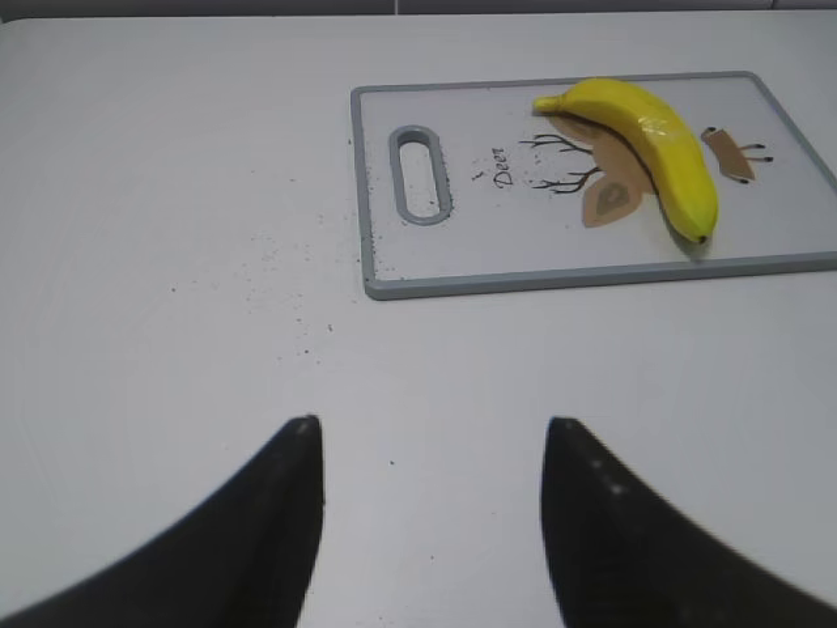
Operator: lateral delta fingertips to the cutting board at (518, 199)
[centimetres] A rough figure will do.
Robot: 7 centimeters right.
Operator: lateral delta fingertips to the banana at (620, 105)
[centimetres] A rough figure will do.
Robot: 14 centimeters right.
Operator: Let me know the depth of the banana at (620, 105). [centimetres] A rough figure will do.
Robot: Approximately 48 centimeters.
Operator: Report the distance the cutting board at (518, 199) lies ahead of the fingertips along the gripper's heading. [centimetres] A rough figure will do.
Robot: Approximately 36 centimeters.
